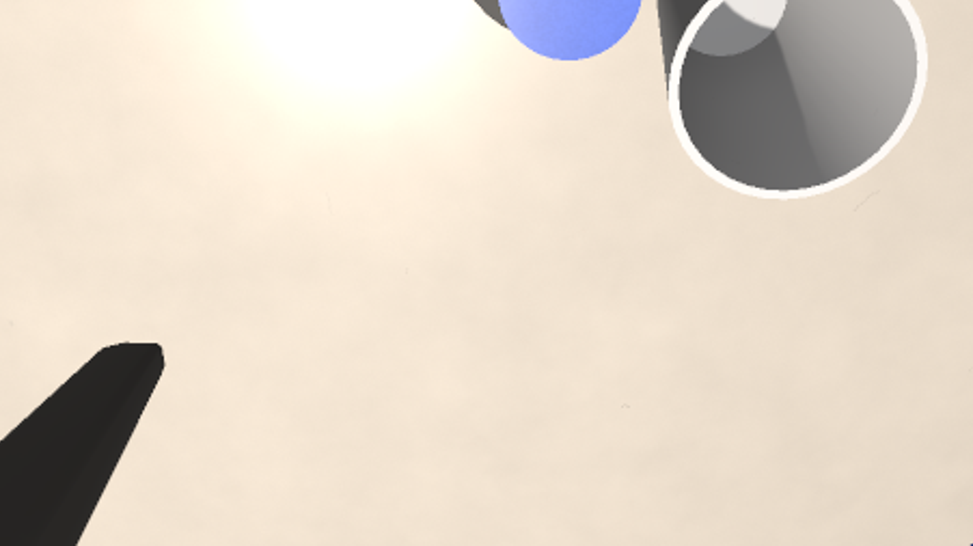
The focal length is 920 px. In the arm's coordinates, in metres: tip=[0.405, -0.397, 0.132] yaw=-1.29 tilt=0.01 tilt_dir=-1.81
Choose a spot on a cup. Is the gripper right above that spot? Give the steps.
Cup: pixel (786, 63)
Where the gripper would land: (552, 35)
Error right in the image ~ 0.094 m
Error up in the image ~ -0.042 m
Image right, in the arm's axes = (cos(yaw), sin(yaw)) = (cos(-1.29), sin(-1.29)) = (0.277, -0.961)
Image up, in the arm's axes = (-sin(yaw), cos(yaw)) = (0.961, 0.277)
Move = error right * image right + error up * image up = 0.094 * (0.277, -0.961) + (-0.042) * (0.961, 0.277) = (-0.014, -0.102) m
Goal = tip + move = (0.405, -0.397) + (-0.014, -0.102) = (0.391, -0.499) m
Length of the move = sqrt((-0.014)**2 + (-0.102)**2) = 0.103 m
Lined up (within 0.02 m)? 0.103 >= 0.02, so no
